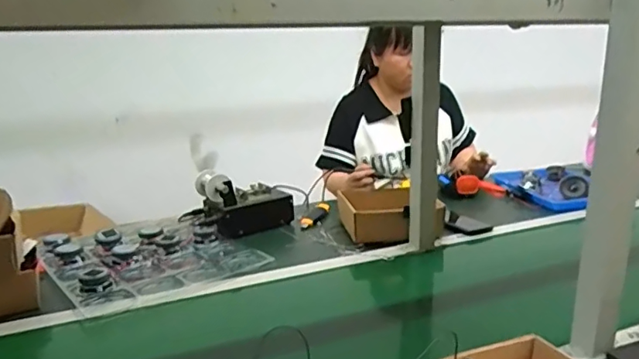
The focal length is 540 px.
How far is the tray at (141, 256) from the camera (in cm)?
109.9
